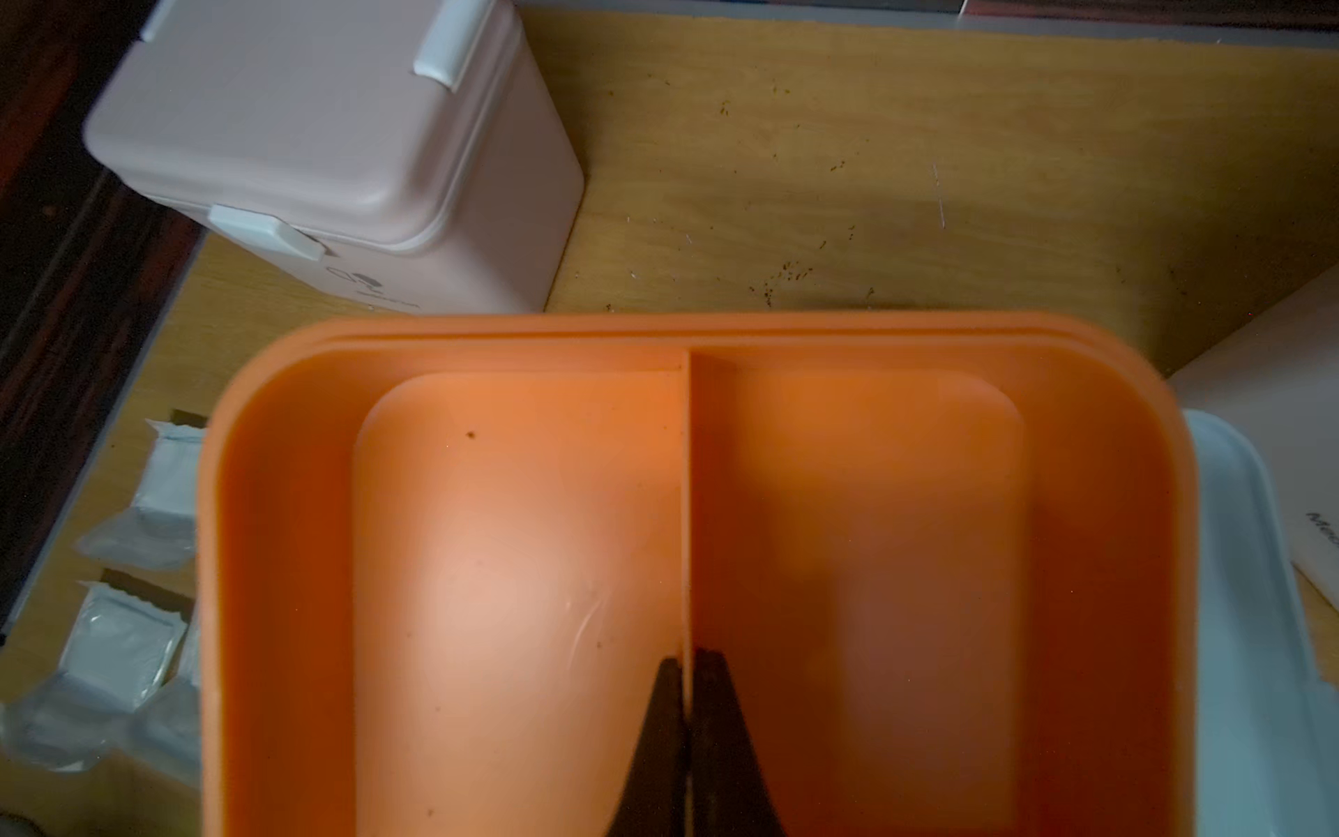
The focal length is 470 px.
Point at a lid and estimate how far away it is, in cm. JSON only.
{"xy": [304, 111], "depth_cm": 23.6}
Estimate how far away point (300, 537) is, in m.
0.10
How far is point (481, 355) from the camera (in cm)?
9.8
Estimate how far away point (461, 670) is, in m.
0.12
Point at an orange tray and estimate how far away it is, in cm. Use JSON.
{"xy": [886, 503], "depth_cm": 11.4}
